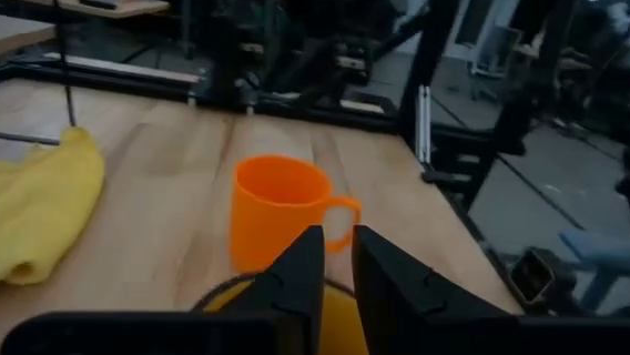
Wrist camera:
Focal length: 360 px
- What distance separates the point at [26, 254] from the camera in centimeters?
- 26.0 cm
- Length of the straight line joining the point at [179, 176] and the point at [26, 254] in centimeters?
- 20.4 cm
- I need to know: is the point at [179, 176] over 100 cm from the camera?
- no
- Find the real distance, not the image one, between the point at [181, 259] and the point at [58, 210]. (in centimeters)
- 11.9 cm
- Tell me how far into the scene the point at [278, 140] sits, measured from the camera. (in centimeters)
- 61.2 cm
